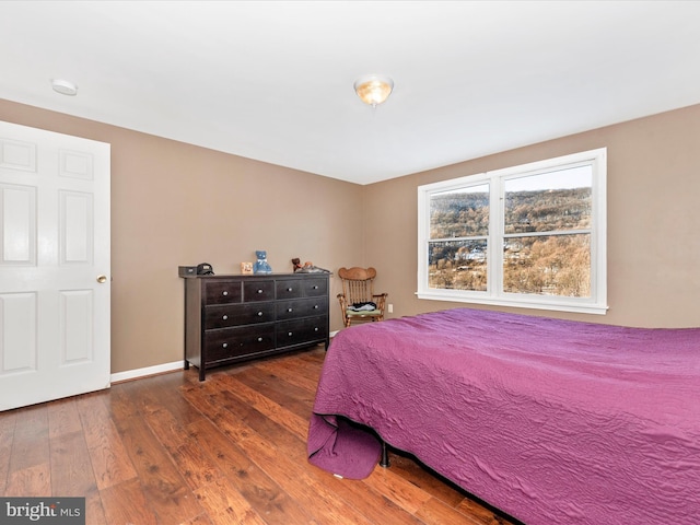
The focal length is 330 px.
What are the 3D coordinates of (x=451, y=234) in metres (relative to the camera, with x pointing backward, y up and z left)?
(-4.29, 0.36, -1.32)

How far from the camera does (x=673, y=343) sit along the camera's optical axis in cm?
165

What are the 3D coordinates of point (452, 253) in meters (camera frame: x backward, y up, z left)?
(-4.25, 0.12, -1.32)

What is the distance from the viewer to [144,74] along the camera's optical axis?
2211mm

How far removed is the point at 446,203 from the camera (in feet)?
14.2

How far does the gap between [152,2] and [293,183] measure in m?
2.81

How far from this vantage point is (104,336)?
2809 millimetres

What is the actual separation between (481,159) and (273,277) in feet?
9.11

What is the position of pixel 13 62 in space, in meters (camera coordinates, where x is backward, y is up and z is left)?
(-2.10, 1.27, 2.14)

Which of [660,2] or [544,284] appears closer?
[660,2]

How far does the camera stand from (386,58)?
2.04 metres

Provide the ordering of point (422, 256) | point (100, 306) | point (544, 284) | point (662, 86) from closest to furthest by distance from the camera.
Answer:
point (662, 86)
point (100, 306)
point (544, 284)
point (422, 256)

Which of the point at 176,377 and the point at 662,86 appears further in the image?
the point at 176,377

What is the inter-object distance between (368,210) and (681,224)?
3535mm

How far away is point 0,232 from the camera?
2.40 metres

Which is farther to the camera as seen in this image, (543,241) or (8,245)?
(543,241)

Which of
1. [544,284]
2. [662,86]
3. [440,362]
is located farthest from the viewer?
[544,284]

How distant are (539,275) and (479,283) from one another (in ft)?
2.21

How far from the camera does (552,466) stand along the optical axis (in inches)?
43.4

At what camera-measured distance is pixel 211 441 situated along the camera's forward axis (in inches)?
79.3

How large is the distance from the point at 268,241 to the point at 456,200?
245cm

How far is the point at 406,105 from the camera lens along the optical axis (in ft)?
8.63

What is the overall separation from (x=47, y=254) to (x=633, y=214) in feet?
16.0
